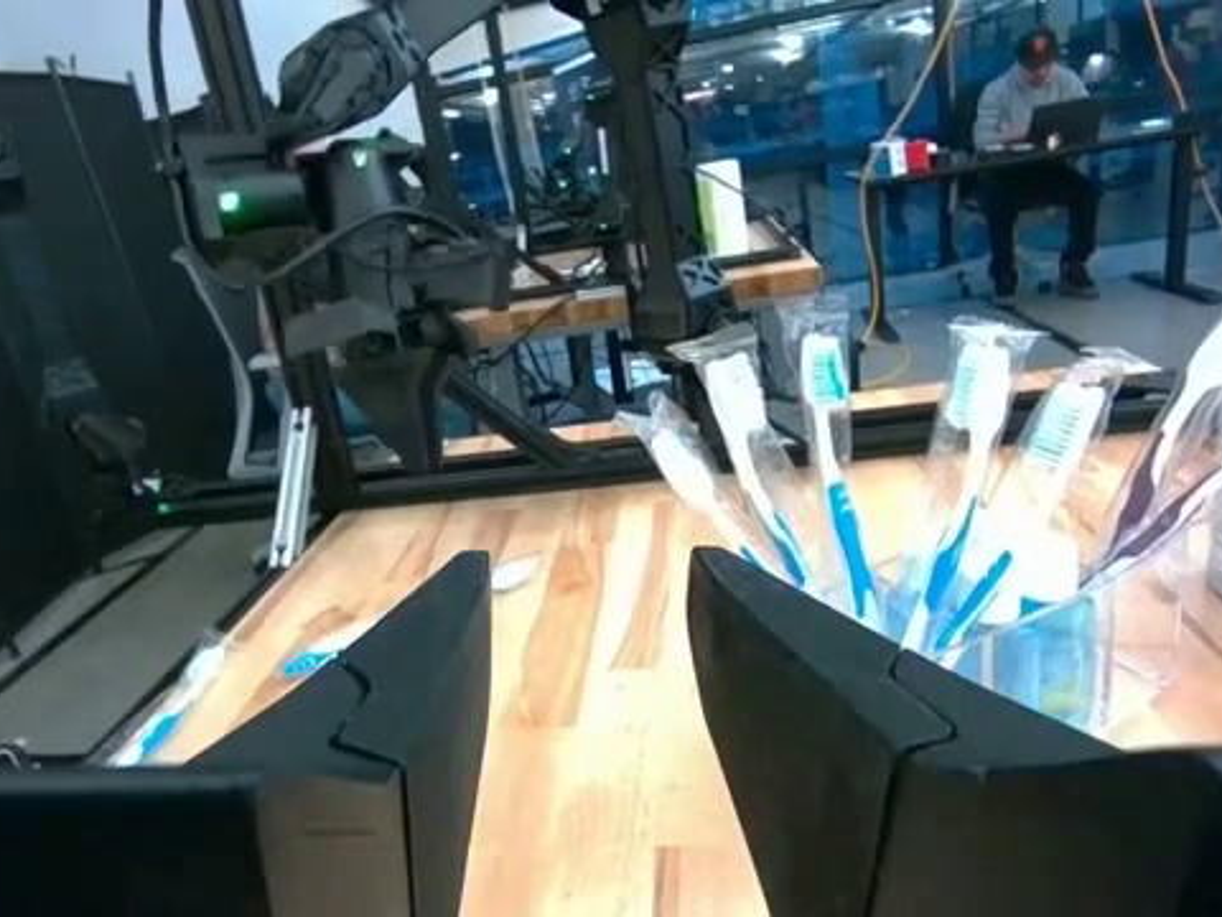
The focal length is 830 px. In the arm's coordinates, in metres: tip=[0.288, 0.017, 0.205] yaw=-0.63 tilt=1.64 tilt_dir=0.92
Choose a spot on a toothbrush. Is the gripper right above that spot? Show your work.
Toothbrush: at (821, 347)
Where the gripper would land: below the image
Error right in the image ~ 0.111 m
Error up in the image ~ 0.245 m
Image right, in the arm's axes = (cos(yaw), sin(yaw)) = (cos(-0.63), sin(-0.63)) = (0.808, -0.589)
Image up, in the arm's axes = (-sin(yaw), cos(yaw)) = (0.589, 0.808)
Move = error right * image right + error up * image up = 0.111 * (0.808, -0.589) + 0.245 * (0.589, 0.808) = (0.234, 0.133) m
Goal = tip + move = (0.288, 0.017) + (0.234, 0.133) = (0.522, 0.150) m
Length of the move = sqrt(0.234**2 + 0.133**2) = 0.269 m
Lined up (within 0.02 m)? 0.269 >= 0.02, so no
